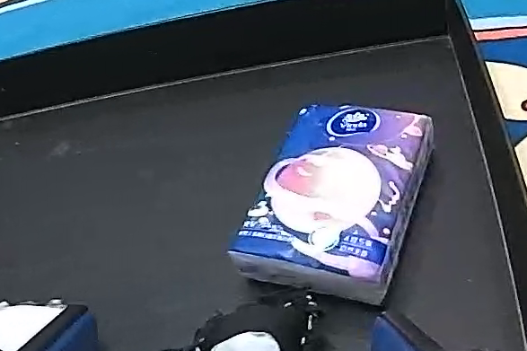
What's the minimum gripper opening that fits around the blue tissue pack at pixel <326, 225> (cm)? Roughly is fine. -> About 5 centimeters across.
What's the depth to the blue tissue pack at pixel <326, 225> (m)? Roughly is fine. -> It's roughly 0.21 meters from the lens.
